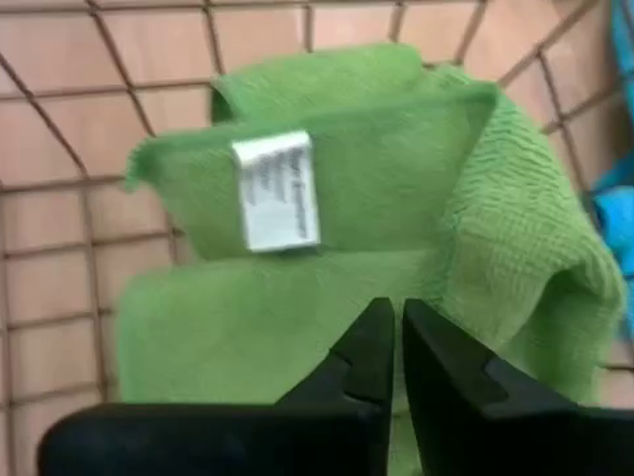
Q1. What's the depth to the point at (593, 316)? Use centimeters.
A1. 9.5 cm.

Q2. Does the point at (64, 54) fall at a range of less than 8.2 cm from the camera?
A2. No.

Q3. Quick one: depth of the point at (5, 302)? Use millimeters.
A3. 160 mm.

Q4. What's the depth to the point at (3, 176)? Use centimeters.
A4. 16.9 cm.

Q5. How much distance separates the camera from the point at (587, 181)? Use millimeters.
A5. 191 mm.

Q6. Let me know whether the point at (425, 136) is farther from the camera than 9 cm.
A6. Yes.

